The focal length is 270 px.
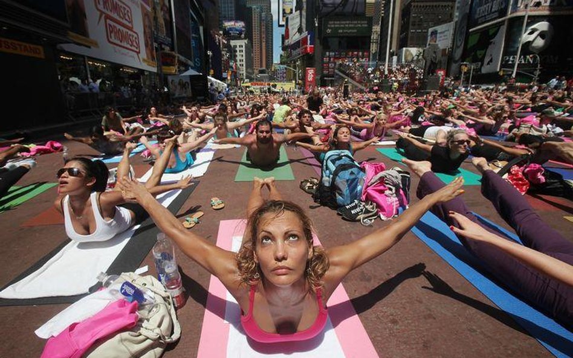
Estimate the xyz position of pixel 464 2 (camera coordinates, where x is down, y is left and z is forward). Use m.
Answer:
(-34.88, -35.06, 53.44)

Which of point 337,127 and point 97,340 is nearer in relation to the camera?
point 97,340

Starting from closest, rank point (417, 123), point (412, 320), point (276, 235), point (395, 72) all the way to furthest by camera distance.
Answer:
point (276, 235), point (412, 320), point (417, 123), point (395, 72)

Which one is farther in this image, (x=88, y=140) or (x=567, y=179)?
(x=88, y=140)

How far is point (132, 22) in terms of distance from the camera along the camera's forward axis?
21.3 m

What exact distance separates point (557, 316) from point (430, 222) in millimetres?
1912

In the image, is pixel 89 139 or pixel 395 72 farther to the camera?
pixel 395 72

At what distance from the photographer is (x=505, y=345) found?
6.95ft

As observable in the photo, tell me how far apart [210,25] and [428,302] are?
79403 mm

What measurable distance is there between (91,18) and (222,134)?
45.3 feet

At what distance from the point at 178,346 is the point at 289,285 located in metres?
1.14

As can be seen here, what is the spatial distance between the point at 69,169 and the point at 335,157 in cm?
358

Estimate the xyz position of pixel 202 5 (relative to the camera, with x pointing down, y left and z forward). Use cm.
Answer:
(-3608, 1741, 5644)

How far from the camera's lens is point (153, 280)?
2.35m

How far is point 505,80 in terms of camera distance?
139 feet

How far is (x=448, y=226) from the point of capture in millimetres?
3889

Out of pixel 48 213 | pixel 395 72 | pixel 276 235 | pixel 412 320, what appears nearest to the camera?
pixel 276 235

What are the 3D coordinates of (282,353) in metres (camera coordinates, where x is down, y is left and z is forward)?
(1.32, 0.03, 2.05)

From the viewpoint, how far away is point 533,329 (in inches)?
88.0

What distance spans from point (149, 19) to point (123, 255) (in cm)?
2921

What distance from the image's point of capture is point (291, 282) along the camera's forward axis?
60.1 inches

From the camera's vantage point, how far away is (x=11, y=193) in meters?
5.55

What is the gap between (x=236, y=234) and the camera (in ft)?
12.3
